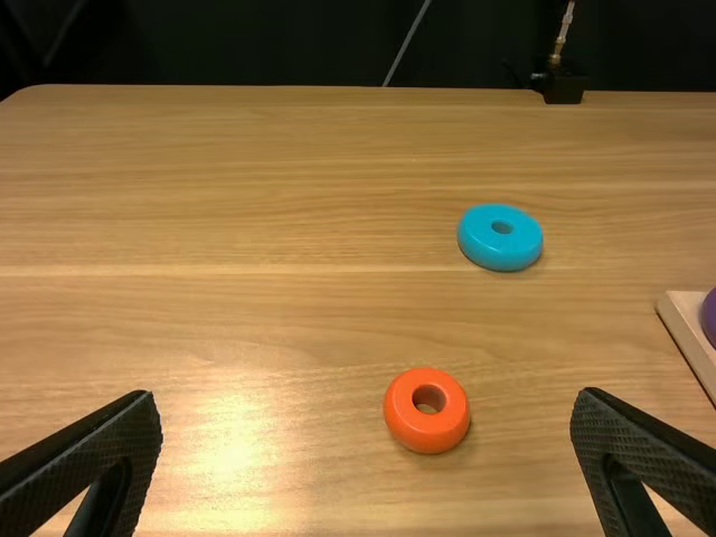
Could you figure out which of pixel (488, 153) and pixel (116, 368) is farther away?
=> pixel (488, 153)
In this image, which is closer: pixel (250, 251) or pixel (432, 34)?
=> pixel (250, 251)
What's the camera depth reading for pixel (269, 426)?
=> 22.3 cm
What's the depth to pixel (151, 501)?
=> 19.5 cm
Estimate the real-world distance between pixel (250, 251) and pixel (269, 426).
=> 14.3 cm
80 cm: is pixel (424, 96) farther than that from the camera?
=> no
